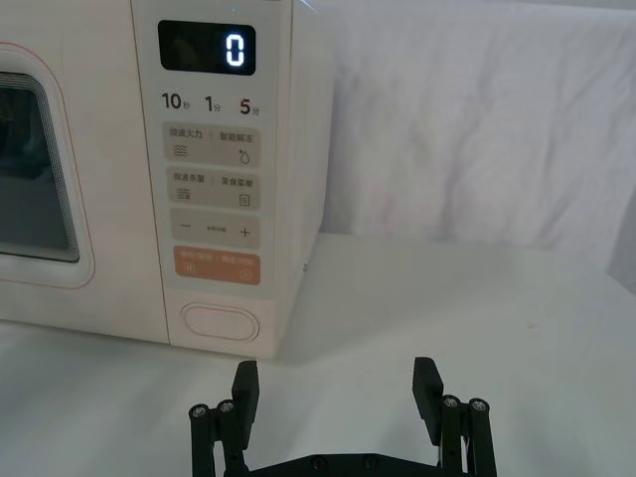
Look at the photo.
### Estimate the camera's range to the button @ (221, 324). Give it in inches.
Roughly 11.0 in from the viewpoint.

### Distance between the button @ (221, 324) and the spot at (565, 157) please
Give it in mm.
Roughly 525 mm in a straight line.

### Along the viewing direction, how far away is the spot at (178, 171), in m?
The camera is 0.235 m from the spot at (178, 171).

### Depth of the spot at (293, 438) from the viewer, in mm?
The camera is 244 mm from the spot at (293, 438).

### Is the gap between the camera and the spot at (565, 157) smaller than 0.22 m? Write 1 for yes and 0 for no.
0

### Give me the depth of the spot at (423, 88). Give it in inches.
It's 20.8 in away.

